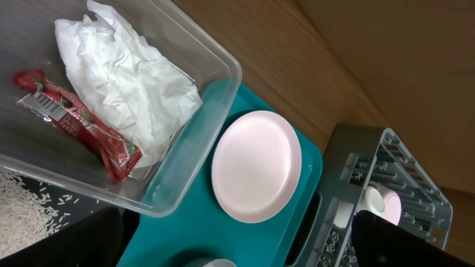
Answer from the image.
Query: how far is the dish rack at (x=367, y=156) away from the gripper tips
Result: about 43.2 cm
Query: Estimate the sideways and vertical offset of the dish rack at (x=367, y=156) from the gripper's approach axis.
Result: right by 24.2 cm, then down by 16.5 cm
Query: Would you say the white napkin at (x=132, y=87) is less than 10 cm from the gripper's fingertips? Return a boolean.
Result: false
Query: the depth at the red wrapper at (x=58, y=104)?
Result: about 22.6 cm
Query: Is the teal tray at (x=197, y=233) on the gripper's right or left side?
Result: left
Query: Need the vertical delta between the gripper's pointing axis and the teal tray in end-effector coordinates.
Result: down by 22.8 cm
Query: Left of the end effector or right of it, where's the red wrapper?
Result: left
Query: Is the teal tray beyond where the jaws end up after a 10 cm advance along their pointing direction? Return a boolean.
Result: true
